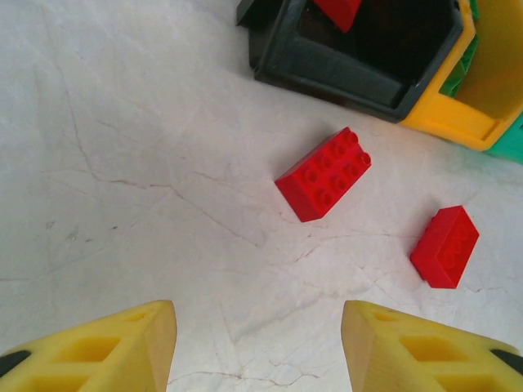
> Tell me the along-axis distance from the gripper's tips to the studs-up red brick located at (315, 184). (in inches)
4.1 inches
> Does the end effector need a leftward or rightward shift to align with the orange bin located at (472, 118)?
Right
> sideways offset the studs-up red brick located at (315, 184) vs gripper
(in inches)
1.3 inches right
